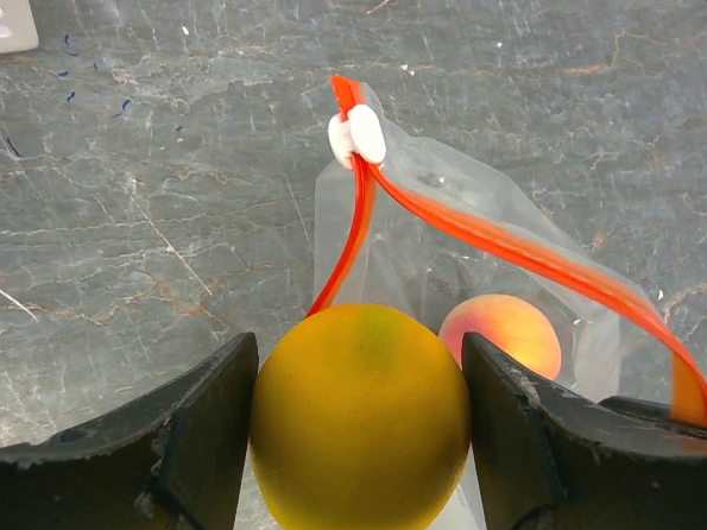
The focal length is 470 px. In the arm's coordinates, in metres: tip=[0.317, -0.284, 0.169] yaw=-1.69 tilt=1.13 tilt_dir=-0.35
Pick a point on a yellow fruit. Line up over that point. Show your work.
Yellow fruit: pixel (361, 433)
Spot straight below the gripper: (359, 344)
Error right in the picture ≈ -0.014 m
Error up in the picture ≈ -0.024 m
Picture right, in the arm's axes = (cos(yaw), sin(yaw)) = (cos(-1.69), sin(-1.69)) = (-0.119, -0.993)
Picture up, in the arm's axes = (-sin(yaw), cos(yaw)) = (0.993, -0.119)
Move = error right * picture right + error up * picture up = -0.014 * (-0.119, -0.993) + (-0.024) * (0.993, -0.119) = (-0.022, 0.017) m
Target = tip + move = (0.317, -0.284) + (-0.022, 0.017) = (0.295, -0.267) m
Length of the move = sqrt((-0.022)^2 + 0.017^2) = 0.028 m
Already lined up (within 0.02 m)? 0.028 >= 0.02, so no
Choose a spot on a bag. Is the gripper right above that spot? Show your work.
Bag: pixel (420, 246)
Spot straight below the gripper: (359, 344)
Error right in the picture ≈ 0.118 m
Error up in the picture ≈ 0.086 m
Picture right, in the arm's axes = (cos(yaw), sin(yaw)) = (cos(-1.69), sin(-1.69)) = (-0.119, -0.993)
Picture up, in the arm's axes = (-sin(yaw), cos(yaw)) = (0.993, -0.119)
Move = error right * picture right + error up * picture up = 0.118 * (-0.119, -0.993) + 0.086 * (0.993, -0.119) = (0.071, -0.127) m
Target = tip + move = (0.317, -0.284) + (0.071, -0.127) = (0.388, -0.411) m
Length of the move = sqrt(0.071^2 + (-0.127)^2) = 0.145 m
Lined up (within 0.02 m)? 0.145 >= 0.02, so no
